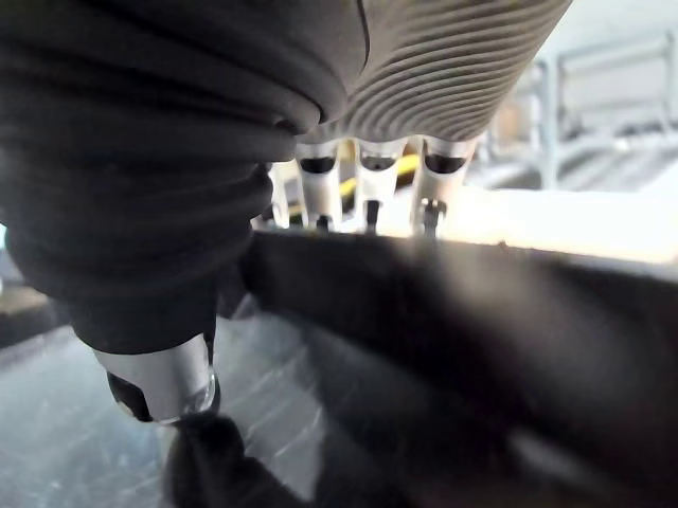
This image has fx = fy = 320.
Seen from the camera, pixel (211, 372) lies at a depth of 9.1 centimeters.
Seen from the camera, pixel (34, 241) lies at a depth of 5.2 centimeters.
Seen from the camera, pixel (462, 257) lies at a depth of 8.4 centimeters.
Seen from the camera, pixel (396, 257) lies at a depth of 9.9 centimeters.
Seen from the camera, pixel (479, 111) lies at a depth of 8.5 centimeters.
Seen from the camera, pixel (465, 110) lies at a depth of 8.4 centimeters.
